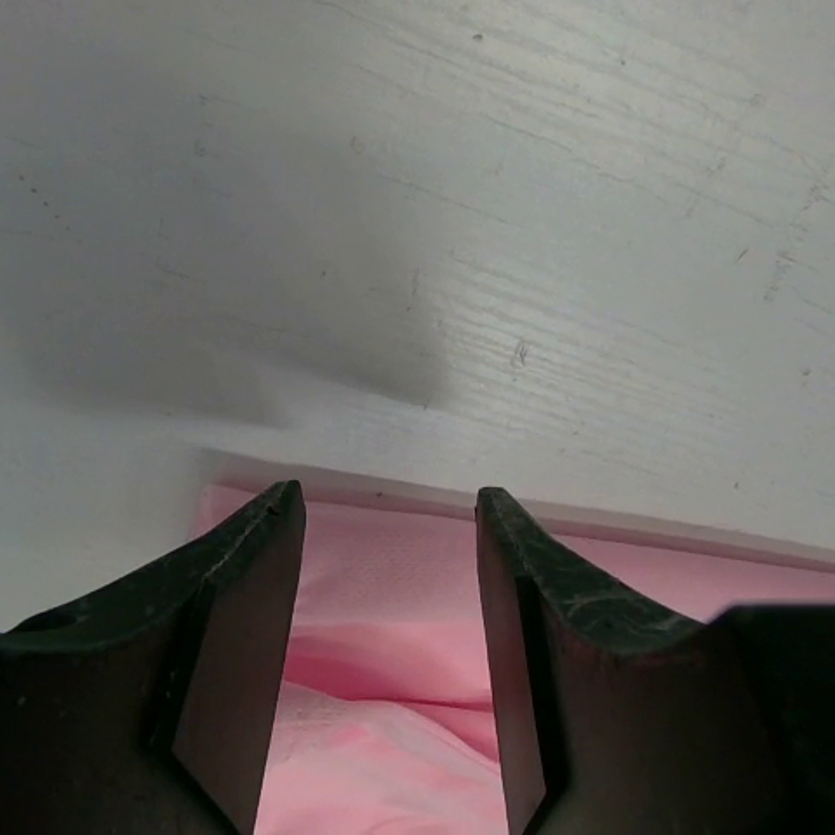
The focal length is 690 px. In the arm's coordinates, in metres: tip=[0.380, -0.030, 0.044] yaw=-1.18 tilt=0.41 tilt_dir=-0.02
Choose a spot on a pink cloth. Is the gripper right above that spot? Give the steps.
Pink cloth: pixel (383, 747)
Going straight down, the gripper lands at: (373, 440)
Gap right in the image ≈ 0.000 m
Gap up in the image ≈ -0.117 m
Image right, in the arm's axes = (cos(yaw), sin(yaw)) = (cos(-1.18), sin(-1.18)) = (0.381, -0.925)
Image up, in the arm's axes = (-sin(yaw), cos(yaw)) = (0.925, 0.381)
Move = gap right * image right + gap up * image up = 0.000 * (0.381, -0.925) + (-0.117) * (0.925, 0.381) = (-0.108, -0.045) m
Target = tip + move = (0.380, -0.030) + (-0.108, -0.045) = (0.272, -0.075) m
Distance to move = sqrt((-0.108)^2 + (-0.045)^2) = 0.117 m
Lined up (within 0.02 m)? 0.117 >= 0.02, so no
